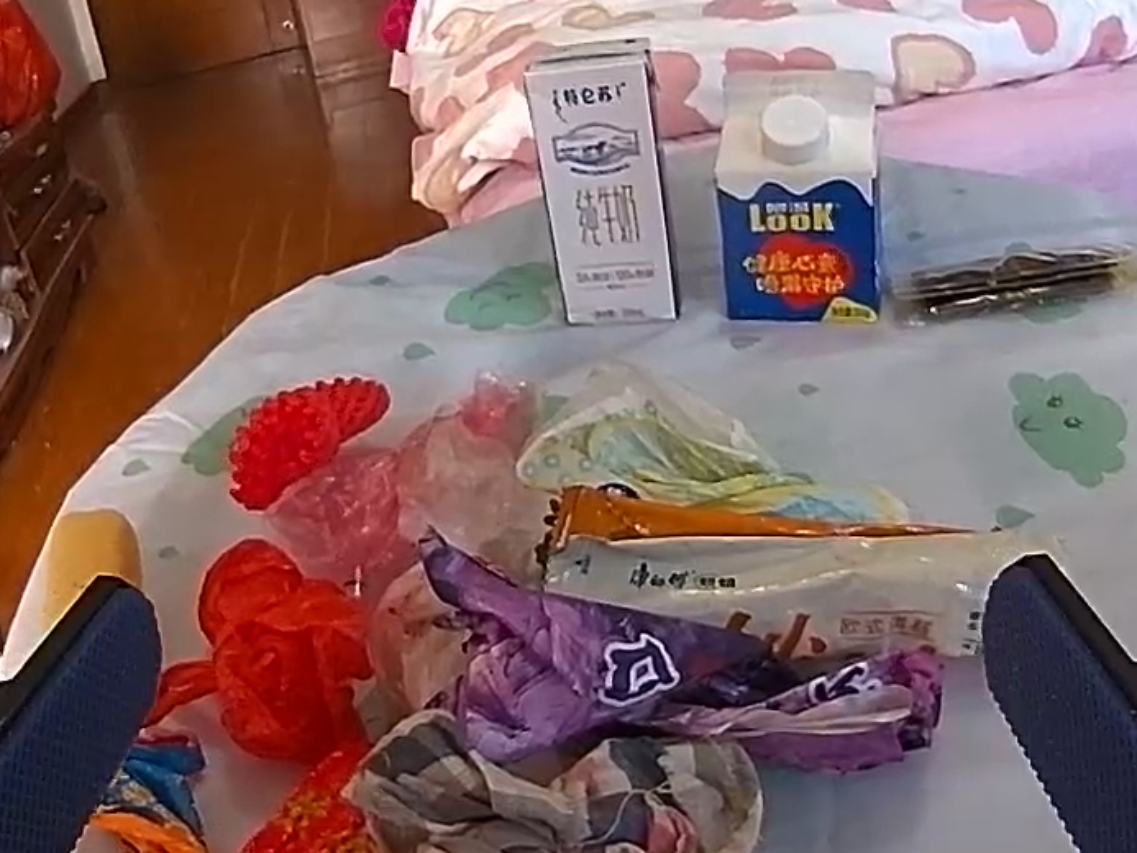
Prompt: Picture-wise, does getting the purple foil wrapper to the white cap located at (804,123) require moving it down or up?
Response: Up

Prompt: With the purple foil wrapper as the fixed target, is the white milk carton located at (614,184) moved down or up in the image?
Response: Down

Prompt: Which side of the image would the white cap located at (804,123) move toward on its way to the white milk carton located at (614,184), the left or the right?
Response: Left

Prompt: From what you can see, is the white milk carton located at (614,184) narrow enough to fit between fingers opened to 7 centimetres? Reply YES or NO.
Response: YES

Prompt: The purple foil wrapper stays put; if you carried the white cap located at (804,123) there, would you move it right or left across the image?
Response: Left

